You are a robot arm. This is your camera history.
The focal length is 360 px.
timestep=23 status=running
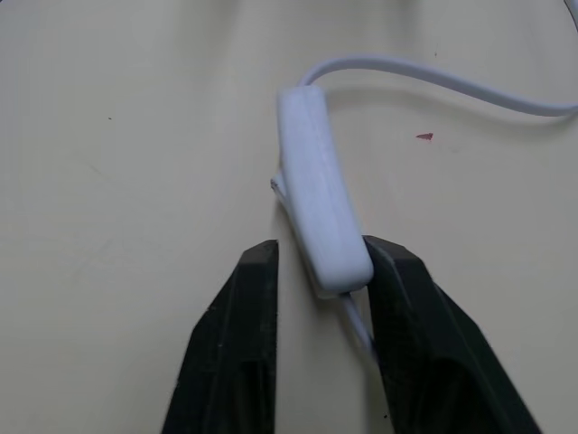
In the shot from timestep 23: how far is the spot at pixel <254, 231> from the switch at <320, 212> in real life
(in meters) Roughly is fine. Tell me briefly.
Roughly 0.03 m in a straight line.
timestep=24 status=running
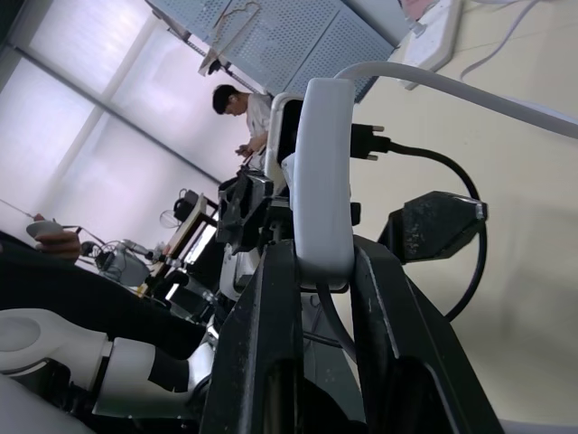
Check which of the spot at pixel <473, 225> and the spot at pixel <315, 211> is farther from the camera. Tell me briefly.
It would be the spot at pixel <473, 225>.
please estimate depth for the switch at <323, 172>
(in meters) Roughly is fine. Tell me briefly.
About 0.09 m from the camera.
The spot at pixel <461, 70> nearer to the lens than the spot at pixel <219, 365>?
no
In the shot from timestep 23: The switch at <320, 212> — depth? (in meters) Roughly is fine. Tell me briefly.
0.09 m from the camera.
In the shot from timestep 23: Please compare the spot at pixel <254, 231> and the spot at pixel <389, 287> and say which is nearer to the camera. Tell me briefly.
The spot at pixel <389, 287> is nearer.
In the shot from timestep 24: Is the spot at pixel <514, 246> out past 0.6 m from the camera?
no
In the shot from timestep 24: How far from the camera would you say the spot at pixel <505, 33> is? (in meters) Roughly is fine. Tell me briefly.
It's about 0.43 m away.
